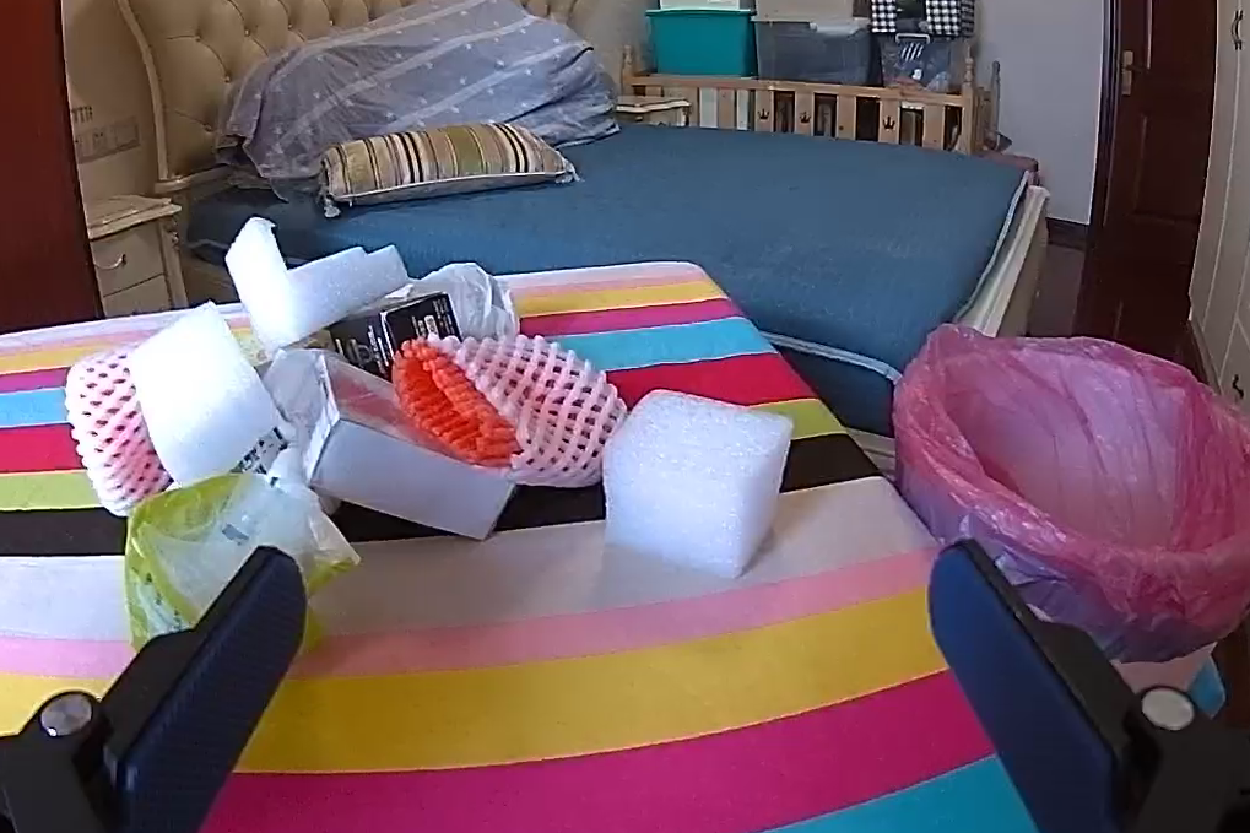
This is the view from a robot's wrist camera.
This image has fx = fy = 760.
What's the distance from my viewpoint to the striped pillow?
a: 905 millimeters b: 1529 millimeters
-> b: 1529 millimeters
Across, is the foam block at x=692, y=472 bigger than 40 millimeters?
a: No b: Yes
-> b: Yes
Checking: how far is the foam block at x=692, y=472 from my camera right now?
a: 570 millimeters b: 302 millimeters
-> b: 302 millimeters
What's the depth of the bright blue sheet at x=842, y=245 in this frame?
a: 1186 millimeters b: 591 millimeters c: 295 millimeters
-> a: 1186 millimeters
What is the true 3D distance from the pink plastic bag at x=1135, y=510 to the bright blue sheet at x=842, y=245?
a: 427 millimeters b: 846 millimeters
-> b: 846 millimeters
